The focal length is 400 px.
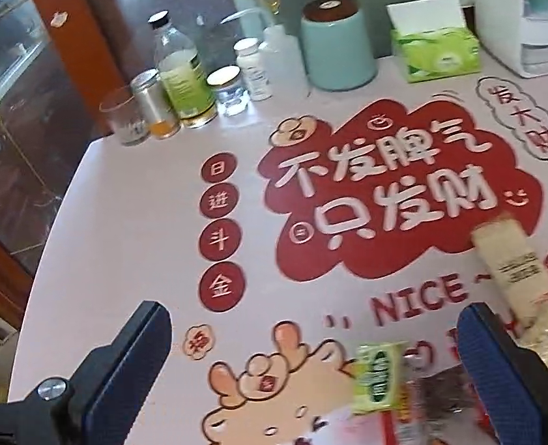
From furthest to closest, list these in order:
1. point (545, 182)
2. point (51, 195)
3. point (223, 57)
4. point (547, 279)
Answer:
1. point (51, 195)
2. point (223, 57)
3. point (545, 182)
4. point (547, 279)

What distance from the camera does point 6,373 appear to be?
1.11 metres

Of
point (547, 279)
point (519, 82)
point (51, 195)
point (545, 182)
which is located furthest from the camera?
point (51, 195)

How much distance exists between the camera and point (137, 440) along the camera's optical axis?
1.092ft

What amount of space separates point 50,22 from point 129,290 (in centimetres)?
47.7

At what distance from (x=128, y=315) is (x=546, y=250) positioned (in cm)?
46.3

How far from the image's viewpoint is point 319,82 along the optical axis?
0.62 meters

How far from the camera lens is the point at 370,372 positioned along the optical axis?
1.006 ft

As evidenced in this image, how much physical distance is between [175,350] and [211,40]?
20.18 inches

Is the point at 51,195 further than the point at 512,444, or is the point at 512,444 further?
the point at 51,195

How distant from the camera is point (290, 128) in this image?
583 millimetres

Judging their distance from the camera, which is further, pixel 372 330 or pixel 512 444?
pixel 372 330

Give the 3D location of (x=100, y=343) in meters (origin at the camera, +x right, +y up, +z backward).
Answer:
(-0.202, -0.140, -0.419)

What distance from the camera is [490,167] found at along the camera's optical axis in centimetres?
43.2

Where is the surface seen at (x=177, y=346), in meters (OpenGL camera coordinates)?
(-0.101, -0.128, -0.393)

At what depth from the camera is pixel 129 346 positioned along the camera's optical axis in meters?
0.09

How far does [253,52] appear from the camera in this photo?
0.60m

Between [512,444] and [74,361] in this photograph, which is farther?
[74,361]

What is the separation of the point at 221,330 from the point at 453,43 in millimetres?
527

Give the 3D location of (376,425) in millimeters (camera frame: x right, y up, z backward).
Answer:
(81, -168, -293)

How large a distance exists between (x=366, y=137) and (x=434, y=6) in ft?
0.88

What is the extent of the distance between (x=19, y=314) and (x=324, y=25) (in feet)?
4.32

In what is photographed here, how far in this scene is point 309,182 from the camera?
1.633ft
